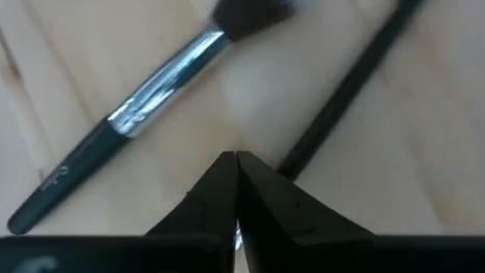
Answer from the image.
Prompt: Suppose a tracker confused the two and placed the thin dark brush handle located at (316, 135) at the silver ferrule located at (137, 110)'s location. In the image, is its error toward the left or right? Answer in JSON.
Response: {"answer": "left"}

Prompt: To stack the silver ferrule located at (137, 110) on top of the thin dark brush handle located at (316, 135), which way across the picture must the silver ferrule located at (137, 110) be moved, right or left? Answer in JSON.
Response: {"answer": "right"}

